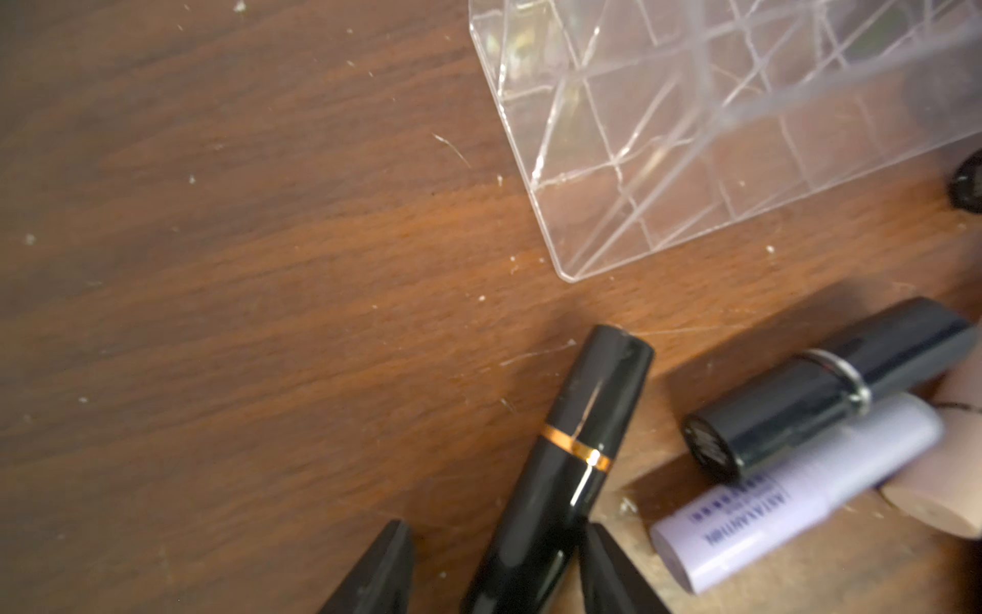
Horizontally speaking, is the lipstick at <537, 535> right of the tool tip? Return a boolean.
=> True
